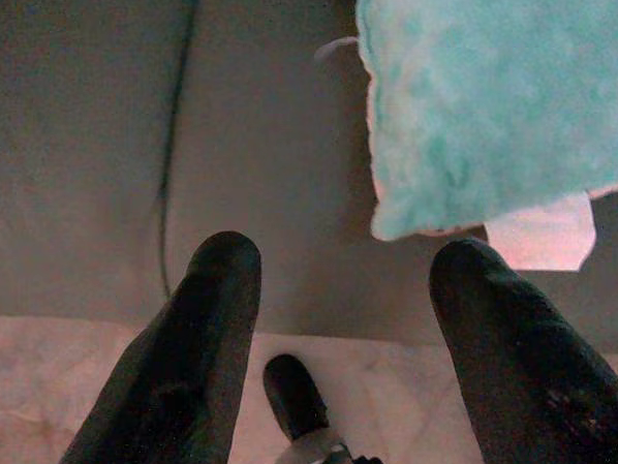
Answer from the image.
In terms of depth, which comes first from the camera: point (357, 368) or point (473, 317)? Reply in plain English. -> Point (473, 317), by the look of it.
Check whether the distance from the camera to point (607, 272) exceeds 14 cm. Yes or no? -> Yes.
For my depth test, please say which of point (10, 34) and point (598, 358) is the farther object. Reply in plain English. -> Point (10, 34) lies farther out.
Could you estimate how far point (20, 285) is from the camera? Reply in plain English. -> About 21.8 cm.
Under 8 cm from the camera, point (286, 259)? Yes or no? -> No.
